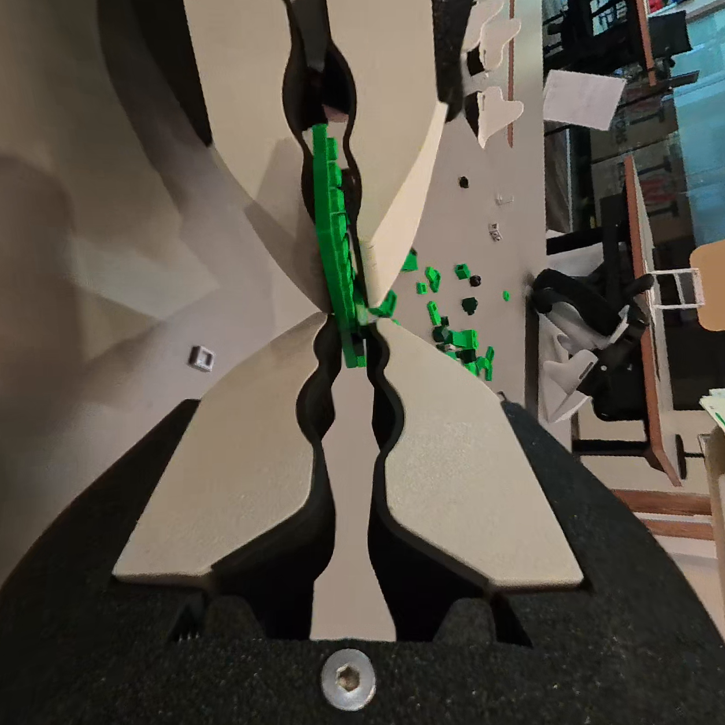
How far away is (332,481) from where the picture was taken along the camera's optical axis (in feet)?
0.77

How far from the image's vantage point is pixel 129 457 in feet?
0.26

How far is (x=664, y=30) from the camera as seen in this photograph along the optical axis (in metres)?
3.06

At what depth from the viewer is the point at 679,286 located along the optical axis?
1.82 metres

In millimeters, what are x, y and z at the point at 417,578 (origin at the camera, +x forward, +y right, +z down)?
(70, 8, 32)

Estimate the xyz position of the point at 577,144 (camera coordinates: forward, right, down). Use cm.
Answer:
(499.9, 227.8, -232.1)

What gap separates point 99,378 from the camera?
14.8cm

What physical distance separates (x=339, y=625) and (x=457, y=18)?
24.4 cm

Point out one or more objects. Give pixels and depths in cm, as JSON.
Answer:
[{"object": "plate", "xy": [333, 235], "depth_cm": 10.7}]

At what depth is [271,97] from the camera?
12.1cm

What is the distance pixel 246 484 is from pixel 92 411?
96mm

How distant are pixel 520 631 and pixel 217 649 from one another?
37 millimetres

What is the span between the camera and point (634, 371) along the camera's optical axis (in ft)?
5.49

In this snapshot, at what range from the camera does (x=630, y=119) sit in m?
4.75
